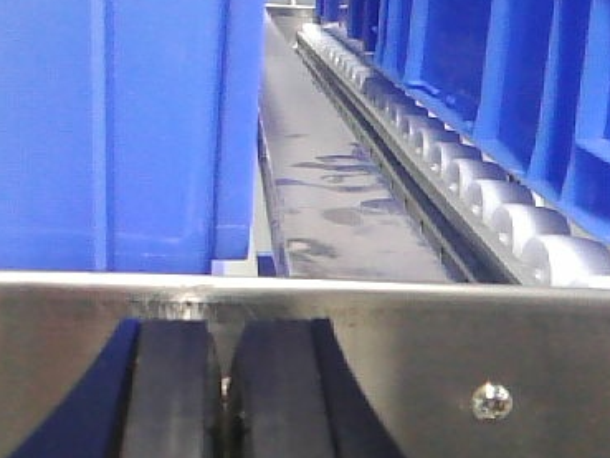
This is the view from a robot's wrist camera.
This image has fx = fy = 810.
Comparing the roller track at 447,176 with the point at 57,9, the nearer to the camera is the point at 57,9.
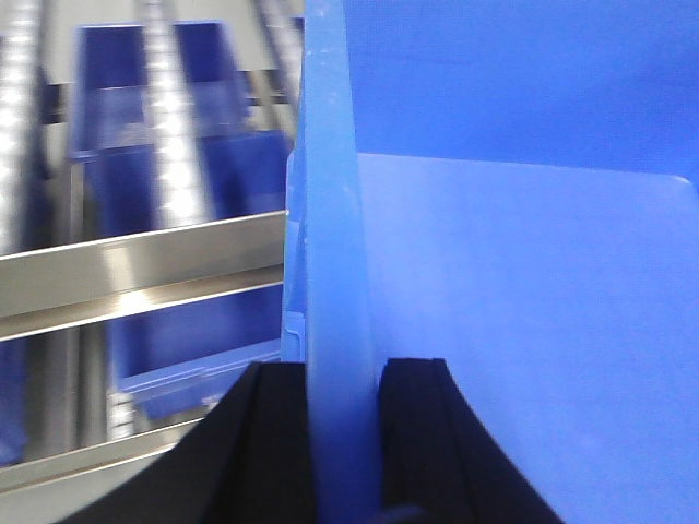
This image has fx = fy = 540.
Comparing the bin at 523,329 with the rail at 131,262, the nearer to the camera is the bin.
